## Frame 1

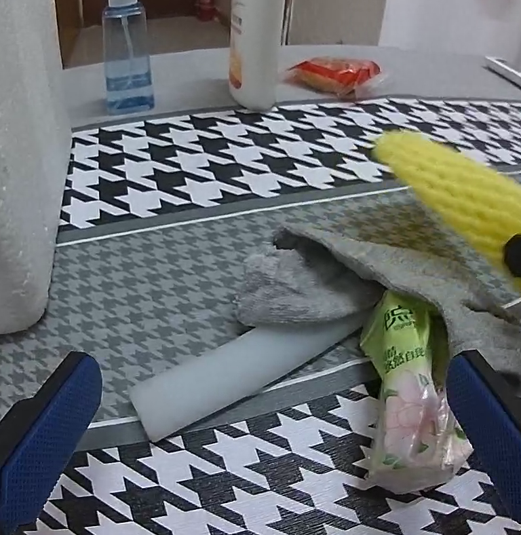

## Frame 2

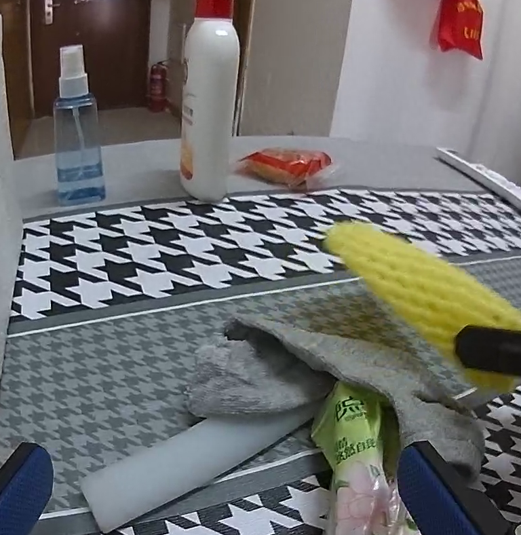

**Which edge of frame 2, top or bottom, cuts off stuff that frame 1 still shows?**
bottom

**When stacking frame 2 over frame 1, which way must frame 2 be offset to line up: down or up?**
up

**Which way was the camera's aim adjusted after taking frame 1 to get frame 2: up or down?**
up

